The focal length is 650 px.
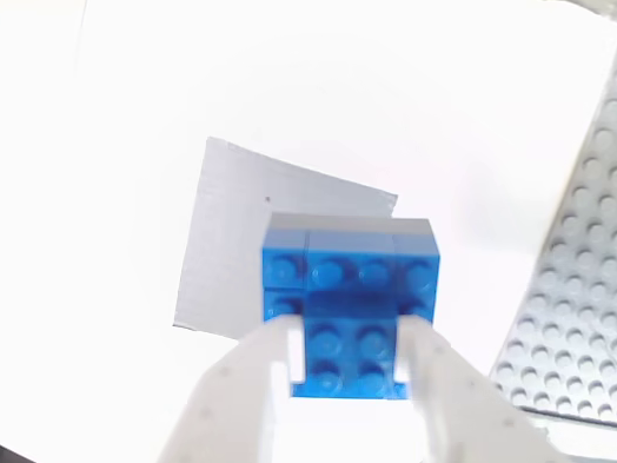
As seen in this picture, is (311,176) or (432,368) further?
(311,176)

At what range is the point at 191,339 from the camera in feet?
0.63

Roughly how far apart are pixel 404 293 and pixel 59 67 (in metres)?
0.11

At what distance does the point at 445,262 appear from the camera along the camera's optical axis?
0.17 m

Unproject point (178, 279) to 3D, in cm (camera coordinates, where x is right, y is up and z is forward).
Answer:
(-3.8, -1.4, 18.4)

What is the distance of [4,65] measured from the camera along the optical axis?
16.5cm

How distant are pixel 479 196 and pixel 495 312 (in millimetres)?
35

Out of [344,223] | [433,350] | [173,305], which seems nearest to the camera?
[433,350]

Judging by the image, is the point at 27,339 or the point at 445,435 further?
the point at 27,339

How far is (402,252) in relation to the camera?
11.8 cm

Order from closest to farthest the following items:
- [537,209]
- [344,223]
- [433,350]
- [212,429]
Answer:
[212,429], [433,350], [344,223], [537,209]

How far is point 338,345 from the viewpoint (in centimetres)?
11.5

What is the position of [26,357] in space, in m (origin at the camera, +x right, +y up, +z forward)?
(-0.104, -0.047, 0.209)

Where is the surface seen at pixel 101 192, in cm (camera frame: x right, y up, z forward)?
(-6.0, 1.1, 17.7)

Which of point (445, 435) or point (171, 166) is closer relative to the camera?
point (445, 435)

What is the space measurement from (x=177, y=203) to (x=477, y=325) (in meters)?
0.09

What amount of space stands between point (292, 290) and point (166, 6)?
8.2 centimetres

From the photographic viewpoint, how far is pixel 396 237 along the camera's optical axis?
4.94 inches

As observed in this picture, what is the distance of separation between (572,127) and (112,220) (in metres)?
0.13

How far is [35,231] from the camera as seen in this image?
186 mm

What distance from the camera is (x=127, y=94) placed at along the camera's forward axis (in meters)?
0.16

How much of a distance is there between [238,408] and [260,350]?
1.7 centimetres

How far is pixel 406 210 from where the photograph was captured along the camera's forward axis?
0.542ft
